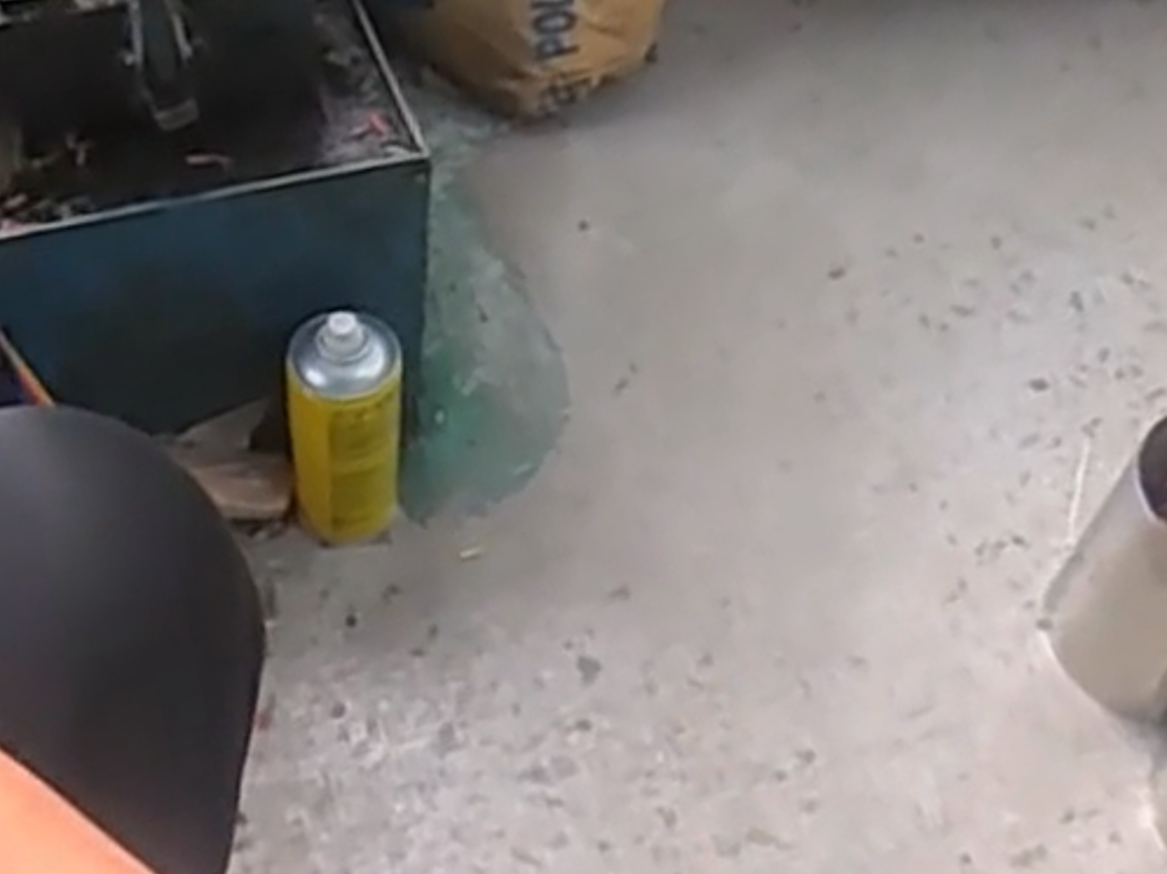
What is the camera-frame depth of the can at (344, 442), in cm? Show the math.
Edges: (344, 309), (344, 545)
Physical size parallel to the image plane ≈ 14.0 cm
Size in the image = 545 − 309 = 236 px
Focal length ≈ 1530 px
Distance from the camera = focal length × physical size ÷ size in the image = 1530 × 14.0 ÷ 236 = 90.8 cm
